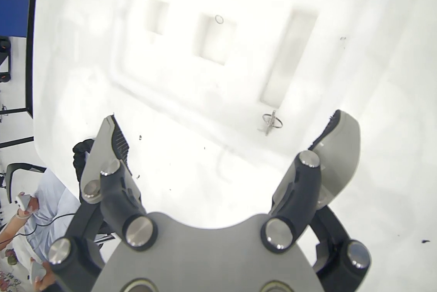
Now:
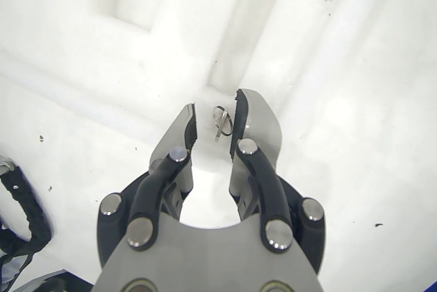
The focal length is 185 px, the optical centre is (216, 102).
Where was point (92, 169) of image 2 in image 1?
[171, 162]
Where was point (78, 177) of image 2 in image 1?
[160, 168]
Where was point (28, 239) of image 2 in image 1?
hidden
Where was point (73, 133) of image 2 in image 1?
[163, 133]
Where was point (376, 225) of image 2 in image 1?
[422, 241]
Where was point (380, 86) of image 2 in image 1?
[407, 99]
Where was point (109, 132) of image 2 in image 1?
[187, 133]
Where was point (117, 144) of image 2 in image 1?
[192, 143]
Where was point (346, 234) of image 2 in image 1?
[391, 248]
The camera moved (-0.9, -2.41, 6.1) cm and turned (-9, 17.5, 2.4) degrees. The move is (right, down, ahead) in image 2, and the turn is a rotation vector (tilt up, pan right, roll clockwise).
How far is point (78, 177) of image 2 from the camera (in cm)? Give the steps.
Same point in image 1: (160, 168)
Lens distortion: too large to triangulate
Depth by eye ≈ 23.0 cm
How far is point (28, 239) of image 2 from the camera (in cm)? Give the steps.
Same point in image 1: hidden, so can't triangulate
Depth by eye ≈ 30.7 cm
